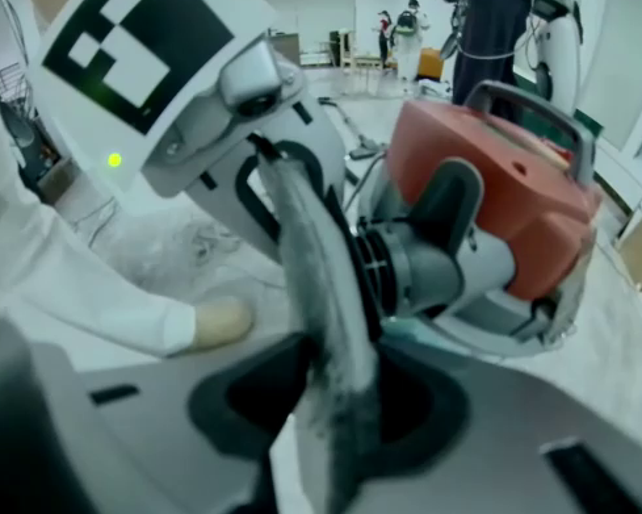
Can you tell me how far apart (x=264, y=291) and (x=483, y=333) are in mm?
496

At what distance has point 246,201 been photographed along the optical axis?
12.1cm

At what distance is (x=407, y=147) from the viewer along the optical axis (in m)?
0.129

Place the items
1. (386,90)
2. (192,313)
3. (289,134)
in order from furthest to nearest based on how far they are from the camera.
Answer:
1. (386,90)
2. (192,313)
3. (289,134)

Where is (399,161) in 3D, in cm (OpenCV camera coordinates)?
(6.4, -7.8, 14.2)

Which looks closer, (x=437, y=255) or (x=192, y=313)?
(x=437, y=255)

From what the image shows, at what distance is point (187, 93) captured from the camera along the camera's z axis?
0.065 m

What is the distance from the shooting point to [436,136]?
0.329 feet

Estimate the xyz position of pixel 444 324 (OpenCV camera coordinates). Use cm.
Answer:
(9.6, 5.5, 13.8)

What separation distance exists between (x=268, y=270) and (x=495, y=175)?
1.815 feet

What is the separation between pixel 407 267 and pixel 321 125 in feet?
0.323

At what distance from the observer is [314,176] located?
4.92 inches

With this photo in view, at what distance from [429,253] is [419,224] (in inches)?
0.73

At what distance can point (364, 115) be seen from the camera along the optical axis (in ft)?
4.433

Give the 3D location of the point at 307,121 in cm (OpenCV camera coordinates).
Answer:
(-0.9, -8.3, 10.5)

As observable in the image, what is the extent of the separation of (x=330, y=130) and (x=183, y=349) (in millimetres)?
509

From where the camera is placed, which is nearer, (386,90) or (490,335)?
(490,335)

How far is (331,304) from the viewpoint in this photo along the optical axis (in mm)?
102

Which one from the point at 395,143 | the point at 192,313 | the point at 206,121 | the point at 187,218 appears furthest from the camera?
the point at 187,218

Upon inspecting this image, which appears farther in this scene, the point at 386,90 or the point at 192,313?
the point at 386,90

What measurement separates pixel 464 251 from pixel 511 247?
0.122ft

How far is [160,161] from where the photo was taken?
0.307 feet

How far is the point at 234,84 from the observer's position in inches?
2.56
